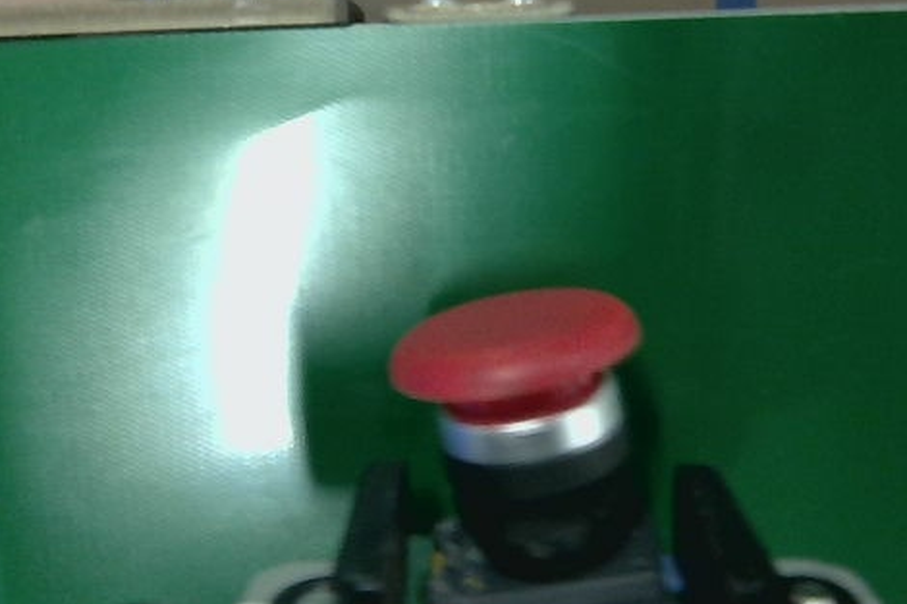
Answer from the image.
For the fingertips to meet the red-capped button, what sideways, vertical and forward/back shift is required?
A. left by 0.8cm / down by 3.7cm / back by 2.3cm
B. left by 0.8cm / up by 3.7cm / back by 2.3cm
B. left by 0.8cm / up by 3.7cm / back by 2.3cm
